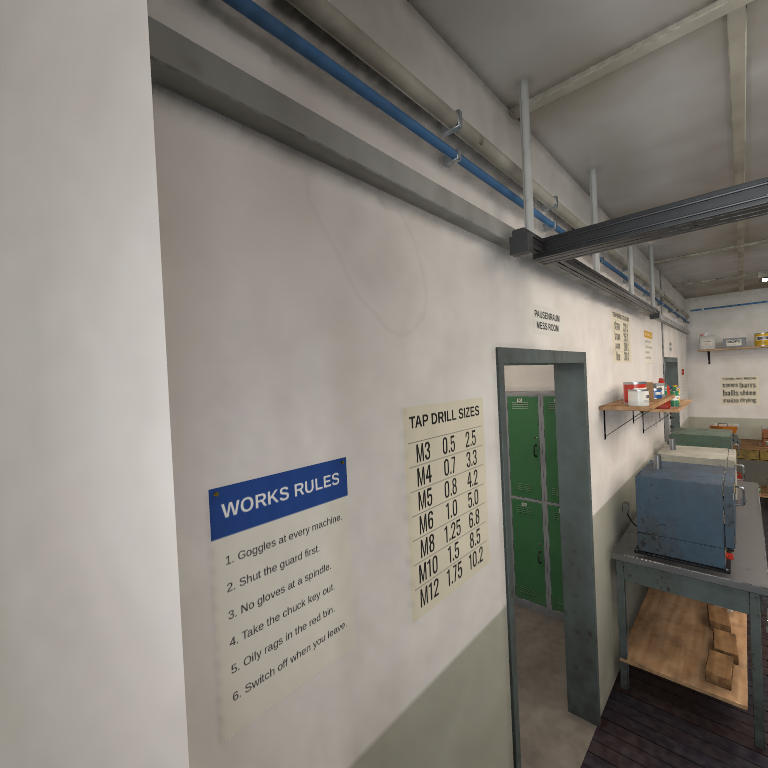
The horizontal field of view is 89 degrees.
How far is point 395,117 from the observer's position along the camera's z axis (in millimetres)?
949

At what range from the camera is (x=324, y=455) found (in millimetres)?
816

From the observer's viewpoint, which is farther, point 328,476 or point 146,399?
point 328,476

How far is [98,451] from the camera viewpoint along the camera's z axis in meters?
0.12

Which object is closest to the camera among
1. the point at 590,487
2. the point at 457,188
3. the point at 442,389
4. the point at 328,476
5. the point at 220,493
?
the point at 220,493

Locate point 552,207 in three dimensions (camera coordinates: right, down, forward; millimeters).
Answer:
(744, -780, 1731)

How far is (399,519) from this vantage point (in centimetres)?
98.7

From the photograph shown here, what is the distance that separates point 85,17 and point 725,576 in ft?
9.64

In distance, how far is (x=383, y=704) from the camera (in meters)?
0.93

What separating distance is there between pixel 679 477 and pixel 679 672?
112.7cm

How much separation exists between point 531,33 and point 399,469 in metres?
1.36

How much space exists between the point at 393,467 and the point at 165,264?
25.56 inches

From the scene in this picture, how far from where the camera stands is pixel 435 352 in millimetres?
1121

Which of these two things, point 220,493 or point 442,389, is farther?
point 442,389

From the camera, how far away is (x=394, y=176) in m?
0.93

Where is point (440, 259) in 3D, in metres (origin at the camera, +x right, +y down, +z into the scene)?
(0.166, -0.366, 1.152)

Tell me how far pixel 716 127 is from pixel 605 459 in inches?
68.99

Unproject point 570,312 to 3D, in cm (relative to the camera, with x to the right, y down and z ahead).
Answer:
(96.0, -36.8, 201.7)

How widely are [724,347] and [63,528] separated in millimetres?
7523

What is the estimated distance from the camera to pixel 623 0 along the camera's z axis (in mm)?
1094

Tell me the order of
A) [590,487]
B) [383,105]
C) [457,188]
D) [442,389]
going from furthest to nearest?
[590,487] → [457,188] → [442,389] → [383,105]

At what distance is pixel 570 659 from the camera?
2.25 meters
